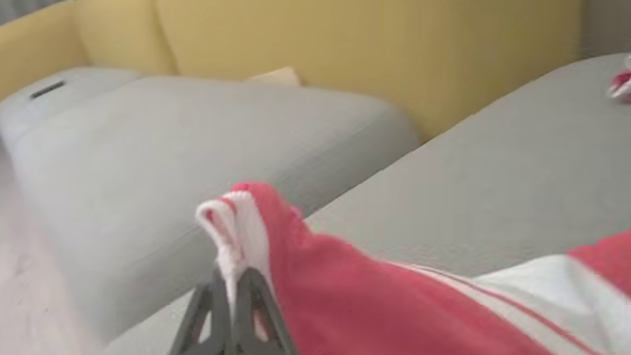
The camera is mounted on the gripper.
I'd like the distance from the camera to point (17, 44). Answer in centimetres. Just the number.
233.0
In this picture, how far from the camera is point (533, 321) (centimetres)? Just the number.
16.0
Find the real distance, not the image one, between point (129, 99) and point (533, 321). Answer in centimetres. Just the number.
120.3
Guess how far point (19, 192) is from the lens. Answer in centimetres. Just the number.
195.1
Report the depth value at point (571, 308). Answer in centimetres. Just the number.
19.2
Which one is less deep in the scene, point (158, 219) or point (129, 99)?
point (158, 219)
Depth estimate for point (155, 176), please. Answer in centimetres. Just the number.
67.8
Taking depth into account, what's the distance between point (19, 192) and point (17, 44) (centimetres)? Just the number.
89.8
